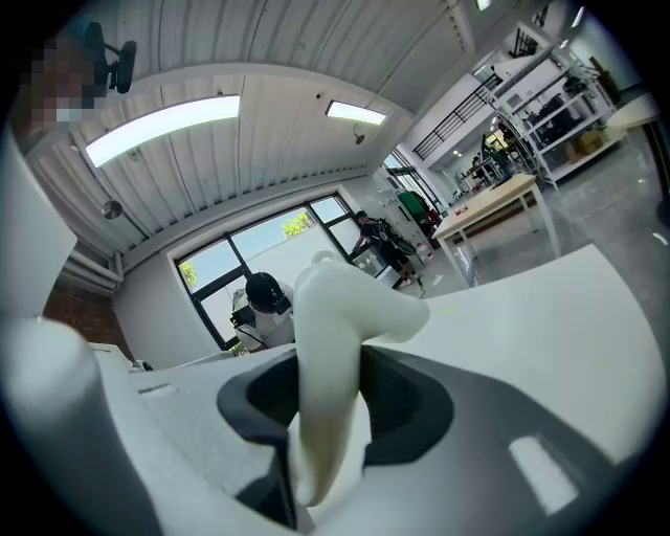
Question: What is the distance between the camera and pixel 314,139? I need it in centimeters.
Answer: ~206 cm

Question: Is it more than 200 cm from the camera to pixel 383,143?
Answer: yes

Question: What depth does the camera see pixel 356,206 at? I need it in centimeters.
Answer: ~345 cm

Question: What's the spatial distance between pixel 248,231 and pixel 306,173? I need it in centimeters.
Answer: ~155 cm

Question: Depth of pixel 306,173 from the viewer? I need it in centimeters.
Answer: ~276 cm

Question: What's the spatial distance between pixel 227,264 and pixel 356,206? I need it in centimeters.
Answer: ~283 cm

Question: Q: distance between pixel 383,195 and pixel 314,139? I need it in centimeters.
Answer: ~183 cm

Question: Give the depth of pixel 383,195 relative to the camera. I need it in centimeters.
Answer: ~320 cm

